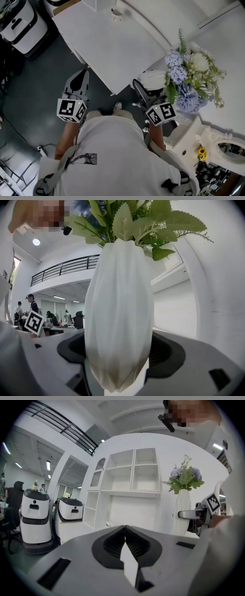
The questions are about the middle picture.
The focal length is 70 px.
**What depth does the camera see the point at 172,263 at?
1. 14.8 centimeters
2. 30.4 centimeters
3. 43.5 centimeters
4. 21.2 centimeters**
3

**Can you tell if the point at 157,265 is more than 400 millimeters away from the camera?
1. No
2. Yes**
2

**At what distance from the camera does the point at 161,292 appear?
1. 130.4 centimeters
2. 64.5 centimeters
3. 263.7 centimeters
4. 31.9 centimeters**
2

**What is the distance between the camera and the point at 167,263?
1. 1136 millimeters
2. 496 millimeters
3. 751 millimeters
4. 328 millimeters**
2

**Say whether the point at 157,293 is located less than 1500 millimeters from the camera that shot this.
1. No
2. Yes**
2

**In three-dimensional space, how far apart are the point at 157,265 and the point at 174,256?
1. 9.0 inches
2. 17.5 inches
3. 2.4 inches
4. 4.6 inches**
1

